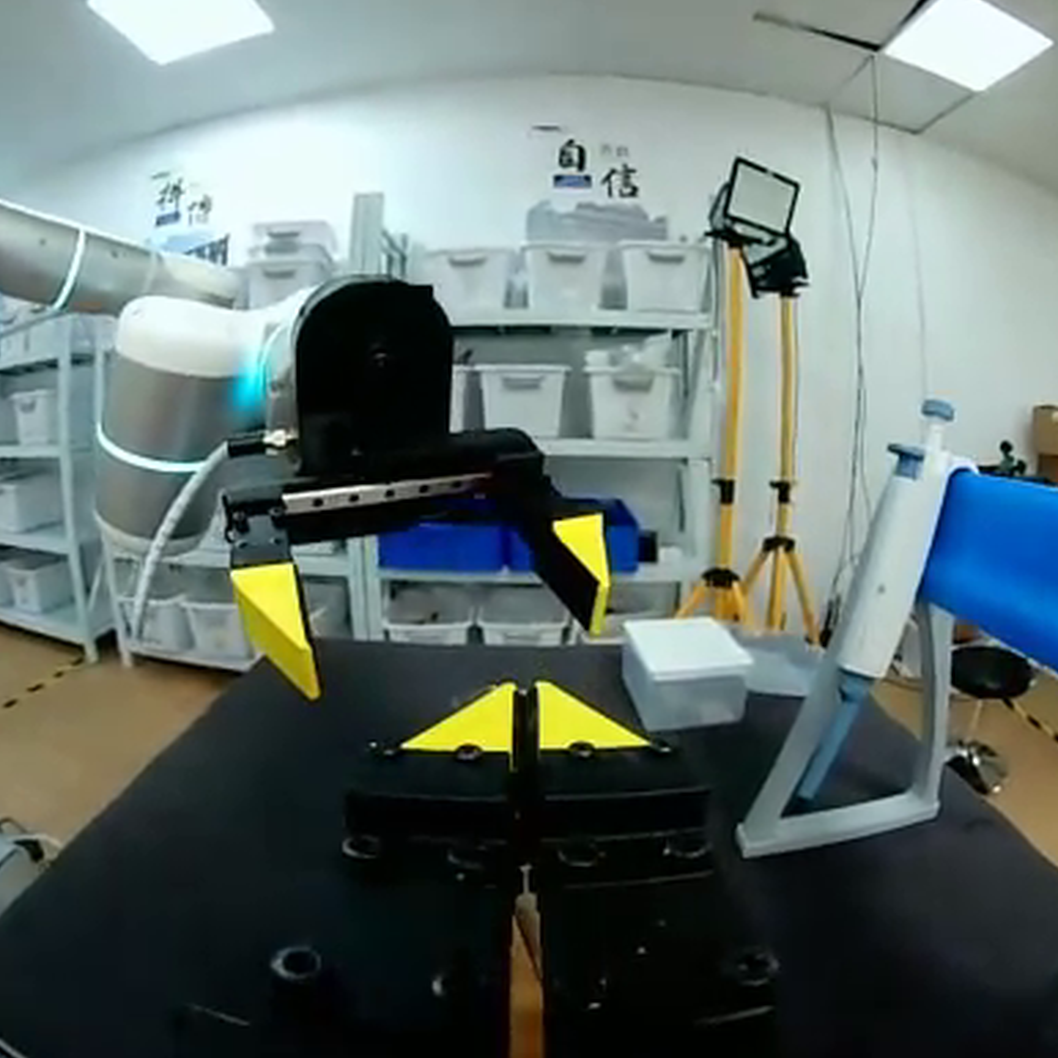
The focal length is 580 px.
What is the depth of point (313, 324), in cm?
20.7
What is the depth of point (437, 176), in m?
2.24
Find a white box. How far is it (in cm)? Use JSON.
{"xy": [522, 396], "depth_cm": 183.2}
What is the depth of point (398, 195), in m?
2.25
